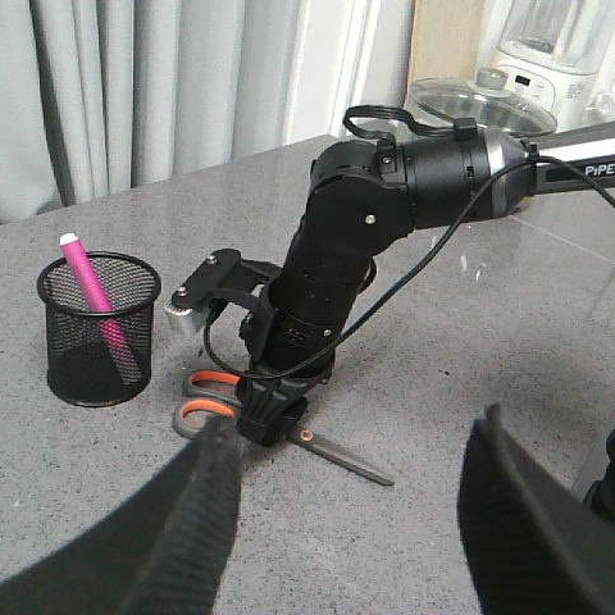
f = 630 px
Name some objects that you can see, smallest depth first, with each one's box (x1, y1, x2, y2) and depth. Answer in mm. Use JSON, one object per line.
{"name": "pink marker", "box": [60, 233, 142, 383], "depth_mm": 482}
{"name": "black mesh pen cup", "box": [37, 252, 161, 406], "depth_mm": 491}
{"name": "orange-handled scissors", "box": [173, 369, 240, 438], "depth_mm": 548}
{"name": "glass lid", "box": [410, 68, 557, 136], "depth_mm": 971}

